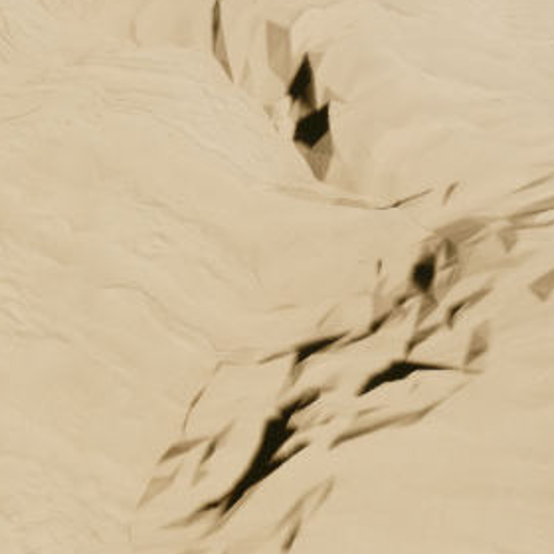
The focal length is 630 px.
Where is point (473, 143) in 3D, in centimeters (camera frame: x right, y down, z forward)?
(481, -334, 1569)

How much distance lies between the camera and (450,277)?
14.6 meters

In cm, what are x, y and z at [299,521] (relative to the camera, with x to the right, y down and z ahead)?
(38, 446, 1199)

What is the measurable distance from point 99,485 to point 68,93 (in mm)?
9172

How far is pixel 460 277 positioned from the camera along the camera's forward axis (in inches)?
564

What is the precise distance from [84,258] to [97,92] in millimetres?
4949

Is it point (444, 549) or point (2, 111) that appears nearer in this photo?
point (444, 549)

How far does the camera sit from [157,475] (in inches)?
566

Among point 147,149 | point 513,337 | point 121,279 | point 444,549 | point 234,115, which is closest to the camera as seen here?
point 444,549

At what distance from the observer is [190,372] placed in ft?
49.9

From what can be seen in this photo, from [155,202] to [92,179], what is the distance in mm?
1728

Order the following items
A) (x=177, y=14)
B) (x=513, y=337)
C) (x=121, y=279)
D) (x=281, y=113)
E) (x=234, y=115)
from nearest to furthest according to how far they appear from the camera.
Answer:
(x=513, y=337)
(x=121, y=279)
(x=234, y=115)
(x=281, y=113)
(x=177, y=14)

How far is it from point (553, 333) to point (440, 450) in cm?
314

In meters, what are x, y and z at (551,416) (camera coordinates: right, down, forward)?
(5.54, 2.79, 13.37)

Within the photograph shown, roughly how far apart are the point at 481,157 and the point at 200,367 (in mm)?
8632

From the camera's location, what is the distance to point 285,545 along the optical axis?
11875mm

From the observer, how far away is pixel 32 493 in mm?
12157

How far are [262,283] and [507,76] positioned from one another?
8632 mm

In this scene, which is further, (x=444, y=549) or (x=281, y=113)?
(x=281, y=113)

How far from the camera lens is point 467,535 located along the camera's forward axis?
1218cm

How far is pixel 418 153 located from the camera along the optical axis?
53.5 feet

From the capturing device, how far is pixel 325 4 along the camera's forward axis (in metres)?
16.5

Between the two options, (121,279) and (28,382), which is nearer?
(28,382)
